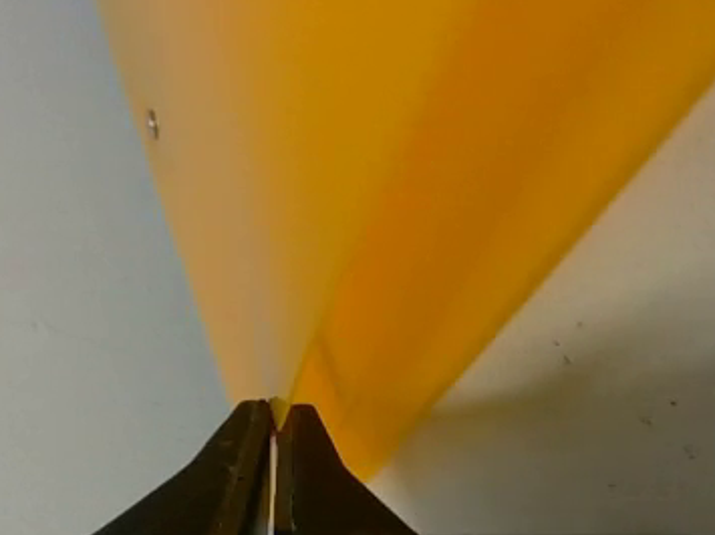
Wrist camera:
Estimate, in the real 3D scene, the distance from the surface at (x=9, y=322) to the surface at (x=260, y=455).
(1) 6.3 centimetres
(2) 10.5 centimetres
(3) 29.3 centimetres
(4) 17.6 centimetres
(3) 29.3 centimetres
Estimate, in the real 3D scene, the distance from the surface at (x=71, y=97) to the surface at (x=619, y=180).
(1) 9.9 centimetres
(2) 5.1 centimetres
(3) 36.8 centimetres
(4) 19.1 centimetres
(3) 36.8 centimetres
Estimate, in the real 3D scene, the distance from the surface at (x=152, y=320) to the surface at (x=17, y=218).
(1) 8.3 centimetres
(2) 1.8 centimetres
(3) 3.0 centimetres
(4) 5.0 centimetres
(1) 8.3 centimetres
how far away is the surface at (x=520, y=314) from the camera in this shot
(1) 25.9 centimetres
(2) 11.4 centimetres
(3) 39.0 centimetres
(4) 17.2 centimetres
(2) 11.4 centimetres
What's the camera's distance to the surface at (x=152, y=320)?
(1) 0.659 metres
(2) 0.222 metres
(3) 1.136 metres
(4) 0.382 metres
(4) 0.382 metres
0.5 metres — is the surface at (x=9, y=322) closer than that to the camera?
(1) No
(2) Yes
(2) Yes
